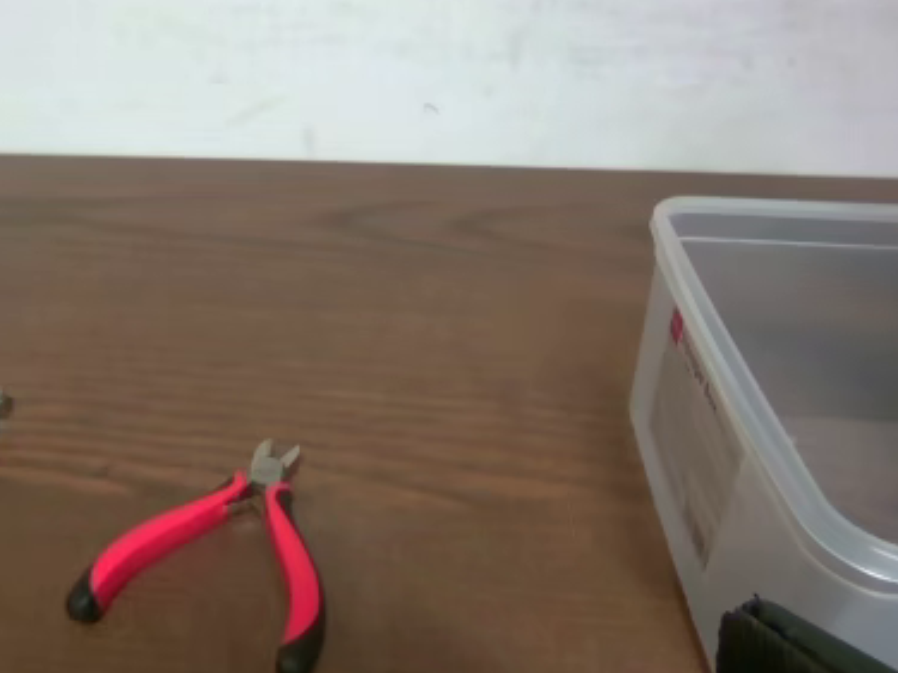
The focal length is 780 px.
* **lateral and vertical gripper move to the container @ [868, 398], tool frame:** right by 23.6 cm and down by 9.5 cm
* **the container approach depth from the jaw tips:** 23.5 cm
